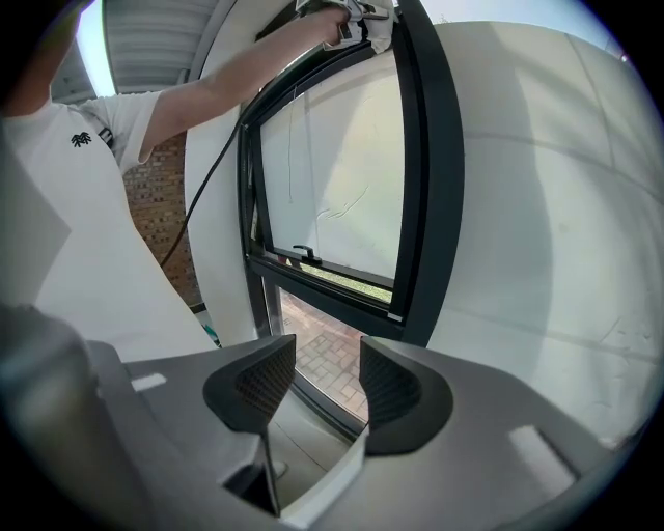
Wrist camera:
- Which is the more faraway one, point x=389, y=258 or point x=239, y=216? Reply in plain English.
- In terms of distance to the camera, between point x=389, y=258 and point x=239, y=216 the larger belongs to point x=239, y=216.
- What distance separates the small black handle seen at x=306, y=253 from the camera? Reply in plain English.
- In camera coordinates, the small black handle seen at x=306, y=253 has a depth of 66.3 cm.
- Given point x=434, y=236 and point x=248, y=137, return the one closer to the camera. Reply in plain English.
- Of the two, point x=434, y=236 and point x=248, y=137, the one nearest the camera is point x=434, y=236.
- Depth of point x=433, y=211 from the viewer? Reply in plain English.
- The depth of point x=433, y=211 is 20.9 cm.
